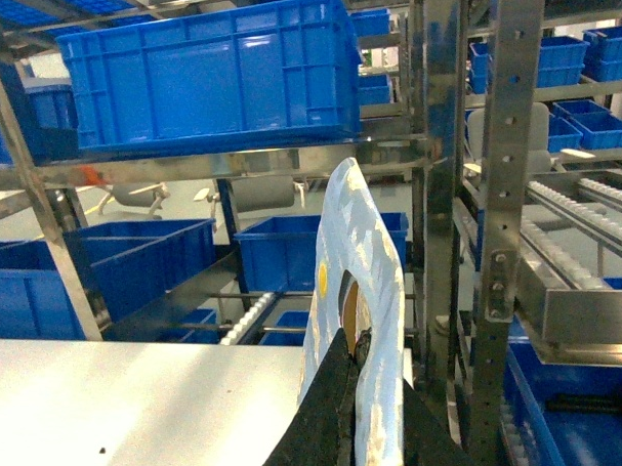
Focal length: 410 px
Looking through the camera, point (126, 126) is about 61 cm away.
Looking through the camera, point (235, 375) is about 67 cm away.
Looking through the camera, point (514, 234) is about 60 cm away.
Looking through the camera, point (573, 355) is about 52 cm away.
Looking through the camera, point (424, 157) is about 56 cm away.
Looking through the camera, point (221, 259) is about 134 cm away.
